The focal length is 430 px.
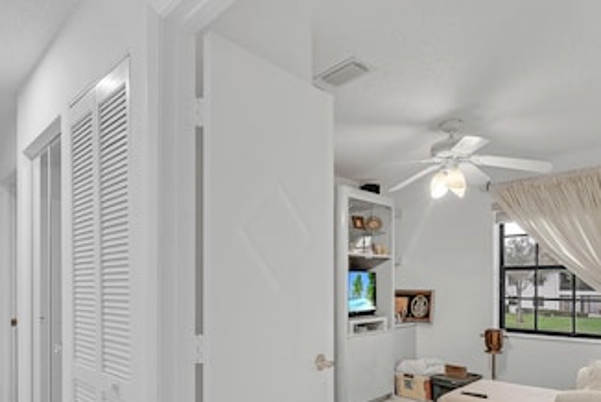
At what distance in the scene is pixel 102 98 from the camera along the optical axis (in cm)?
180

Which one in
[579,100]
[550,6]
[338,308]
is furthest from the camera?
[338,308]

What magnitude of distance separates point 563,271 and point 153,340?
4.59 metres

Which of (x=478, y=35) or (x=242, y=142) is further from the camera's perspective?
(x=478, y=35)

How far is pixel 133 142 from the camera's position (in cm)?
154

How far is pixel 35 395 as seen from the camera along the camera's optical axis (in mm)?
2328

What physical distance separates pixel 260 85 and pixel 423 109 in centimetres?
201

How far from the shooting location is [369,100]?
10.6ft

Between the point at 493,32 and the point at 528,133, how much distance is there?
1.80 metres

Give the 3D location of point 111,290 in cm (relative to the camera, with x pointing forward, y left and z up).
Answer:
(161, 75, -36)

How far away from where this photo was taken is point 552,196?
176 inches

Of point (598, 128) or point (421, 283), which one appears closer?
point (598, 128)

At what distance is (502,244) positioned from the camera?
16.2 feet

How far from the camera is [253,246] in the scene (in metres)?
1.52

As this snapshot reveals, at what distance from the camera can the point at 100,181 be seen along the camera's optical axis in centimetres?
176

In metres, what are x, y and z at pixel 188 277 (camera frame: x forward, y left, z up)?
(1.35, 0.36, -0.26)

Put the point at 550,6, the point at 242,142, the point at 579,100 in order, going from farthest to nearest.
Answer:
the point at 579,100, the point at 550,6, the point at 242,142

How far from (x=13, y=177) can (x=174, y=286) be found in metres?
2.76

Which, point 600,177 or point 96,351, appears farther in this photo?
point 600,177

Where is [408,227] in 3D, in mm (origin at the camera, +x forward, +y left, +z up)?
(5442, -1297, -404)

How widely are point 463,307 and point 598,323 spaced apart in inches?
48.4

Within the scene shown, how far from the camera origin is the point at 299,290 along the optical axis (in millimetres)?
1675

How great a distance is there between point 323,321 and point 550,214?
354 cm
